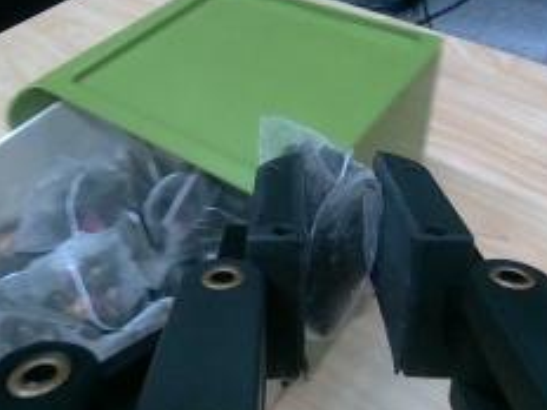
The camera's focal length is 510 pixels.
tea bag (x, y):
(333, 236)
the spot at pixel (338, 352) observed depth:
0.26 metres
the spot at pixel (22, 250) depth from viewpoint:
0.21 metres
